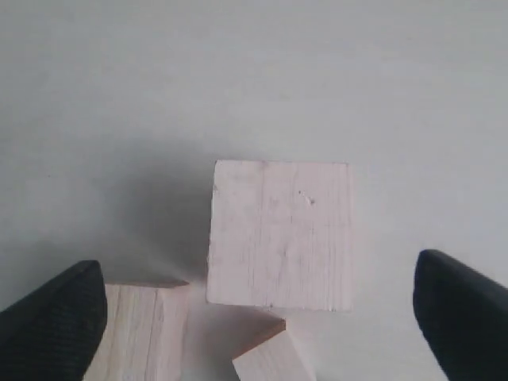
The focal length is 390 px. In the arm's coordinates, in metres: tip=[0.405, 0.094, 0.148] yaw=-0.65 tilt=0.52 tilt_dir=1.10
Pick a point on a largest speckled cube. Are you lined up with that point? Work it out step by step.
Largest speckled cube: at (279, 234)
Spot straight below the gripper: (268, 264)
Error right in the picture ~ 0.006 m
Error up in the picture ~ 0.016 m
Picture right, in the arm's axes = (cos(yaw), sin(yaw)) = (cos(-0.65), sin(-0.65)) = (0.796, -0.605)
Picture up, in the arm's axes = (-sin(yaw), cos(yaw)) = (0.605, 0.796)
Move = error right * picture right + error up * picture up = 0.006 * (0.796, -0.605) + 0.016 * (0.605, 0.796) = (0.014, 0.009) m
Goal = tip + move = (0.405, 0.094) + (0.014, 0.009) = (0.419, 0.103) m
Distance to move = sqrt(0.014**2 + 0.009**2) = 0.017 m
Lined up (within 0.02 m)? 0.017 < 0.02, so yes
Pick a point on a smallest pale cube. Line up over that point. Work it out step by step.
Smallest pale cube: at (274, 361)
Spot straight below the gripper: (268, 264)
Error right in the picture ~ 0.003 m
Error up in the picture ~ -0.062 m
Picture right, in the arm's axes = (cos(yaw), sin(yaw)) = (cos(-0.65), sin(-0.65)) = (0.796, -0.605)
Picture up, in the arm's axes = (-sin(yaw), cos(yaw)) = (0.605, 0.796)
Move = error right * picture right + error up * picture up = 0.003 * (0.796, -0.605) + (-0.062) * (0.605, 0.796) = (-0.035, -0.051) m
Goal = tip + move = (0.405, 0.094) + (-0.035, -0.051) = (0.370, 0.043) m
Distance to move = sqrt((-0.035)**2 + (-0.051)**2) = 0.062 m
Lined up before the move (within 0.02 m)? 0.062 >= 0.02, so no
